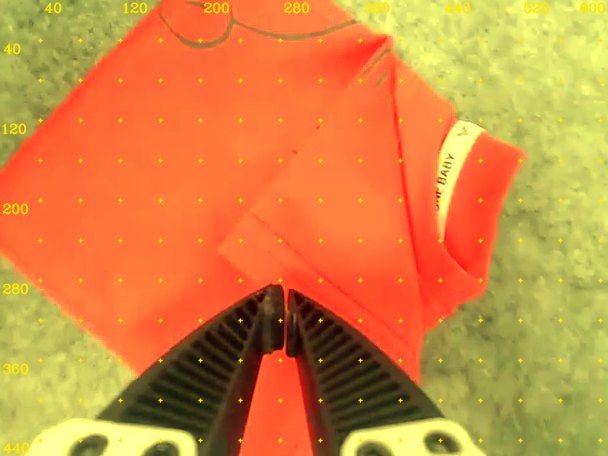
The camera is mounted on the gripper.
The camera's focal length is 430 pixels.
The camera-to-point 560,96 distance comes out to 200 millimeters.
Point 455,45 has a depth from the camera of 195 millimeters.
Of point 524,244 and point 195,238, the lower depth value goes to point 195,238.
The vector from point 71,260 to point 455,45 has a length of 183 millimeters.
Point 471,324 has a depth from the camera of 190 millimeters.
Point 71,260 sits 158 millimeters from the camera.
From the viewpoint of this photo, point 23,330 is 169 millimeters away.
